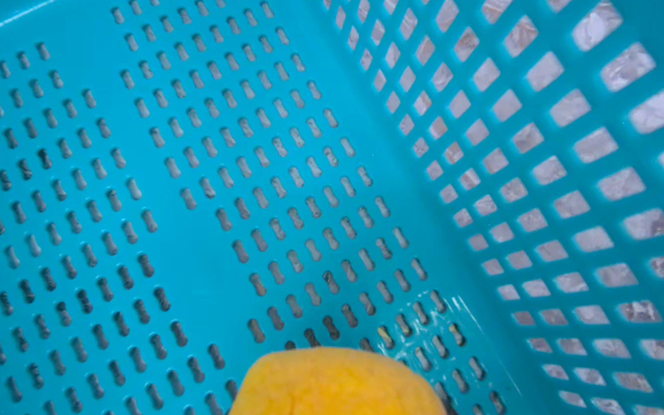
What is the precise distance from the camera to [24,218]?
145 mm

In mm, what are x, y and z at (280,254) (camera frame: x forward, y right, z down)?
(143, -22, 19)

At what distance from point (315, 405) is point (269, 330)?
2.90 inches

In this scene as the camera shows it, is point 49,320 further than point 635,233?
Yes

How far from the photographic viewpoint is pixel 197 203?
0.15m

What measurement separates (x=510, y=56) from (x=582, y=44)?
16 mm

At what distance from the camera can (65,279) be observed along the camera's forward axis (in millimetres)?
137

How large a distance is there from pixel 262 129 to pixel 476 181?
0.09 m

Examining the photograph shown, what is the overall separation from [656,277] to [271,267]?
124 millimetres

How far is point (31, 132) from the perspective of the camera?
0.15m

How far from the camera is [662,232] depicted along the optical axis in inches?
3.06

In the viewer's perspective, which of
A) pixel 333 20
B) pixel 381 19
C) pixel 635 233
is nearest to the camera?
pixel 635 233

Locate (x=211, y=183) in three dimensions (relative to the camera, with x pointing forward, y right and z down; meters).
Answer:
(0.148, -0.053, -0.010)

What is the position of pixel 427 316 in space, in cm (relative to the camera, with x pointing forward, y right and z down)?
(14.0, 4.1, 4.4)

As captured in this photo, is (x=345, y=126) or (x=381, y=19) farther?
(x=345, y=126)

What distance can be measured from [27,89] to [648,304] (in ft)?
0.79

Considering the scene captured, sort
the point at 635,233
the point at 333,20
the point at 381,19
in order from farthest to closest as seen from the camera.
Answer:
the point at 333,20, the point at 381,19, the point at 635,233

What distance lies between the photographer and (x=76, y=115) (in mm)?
155

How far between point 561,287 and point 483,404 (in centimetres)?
6.0

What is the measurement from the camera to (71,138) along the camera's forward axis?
0.492ft

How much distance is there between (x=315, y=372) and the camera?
0.07 metres

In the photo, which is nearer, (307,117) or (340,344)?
(340,344)

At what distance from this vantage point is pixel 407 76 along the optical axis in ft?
0.43
